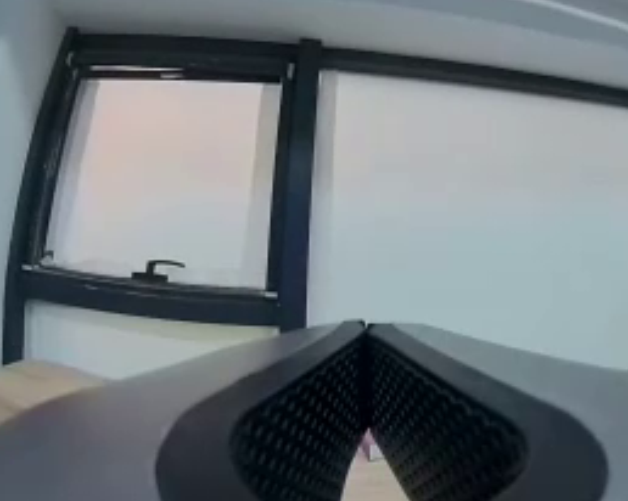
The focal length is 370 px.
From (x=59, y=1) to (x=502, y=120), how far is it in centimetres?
169.0

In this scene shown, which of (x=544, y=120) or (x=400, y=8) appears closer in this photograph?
(x=400, y=8)

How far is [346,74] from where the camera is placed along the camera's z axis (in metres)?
1.231

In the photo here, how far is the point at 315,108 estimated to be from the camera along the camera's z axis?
1.128 m

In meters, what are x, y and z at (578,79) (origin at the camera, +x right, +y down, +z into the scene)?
(1.126, -0.681, 1.204)

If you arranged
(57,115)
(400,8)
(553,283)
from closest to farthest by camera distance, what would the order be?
(400,8), (57,115), (553,283)

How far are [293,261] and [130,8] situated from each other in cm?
99.0

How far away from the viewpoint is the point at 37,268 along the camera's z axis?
1.117 meters

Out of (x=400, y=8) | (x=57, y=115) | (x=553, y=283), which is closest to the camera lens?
(x=400, y=8)

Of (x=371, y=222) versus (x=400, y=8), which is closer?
(x=400, y=8)

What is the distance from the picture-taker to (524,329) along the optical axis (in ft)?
4.039

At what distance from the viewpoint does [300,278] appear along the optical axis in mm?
1110

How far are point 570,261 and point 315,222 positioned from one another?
3.231ft

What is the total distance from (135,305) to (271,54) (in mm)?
934

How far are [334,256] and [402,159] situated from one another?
41.1cm

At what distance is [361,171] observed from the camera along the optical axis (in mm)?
1225

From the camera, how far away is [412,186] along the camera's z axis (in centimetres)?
123.0

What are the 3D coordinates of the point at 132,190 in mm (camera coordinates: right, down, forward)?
(-609, -175, 1196)

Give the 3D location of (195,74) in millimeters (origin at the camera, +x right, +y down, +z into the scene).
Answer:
(-426, -586, 1164)

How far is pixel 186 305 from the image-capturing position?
114.6 cm

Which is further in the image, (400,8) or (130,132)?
(130,132)

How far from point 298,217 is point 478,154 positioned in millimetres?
707

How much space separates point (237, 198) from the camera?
3.968 ft
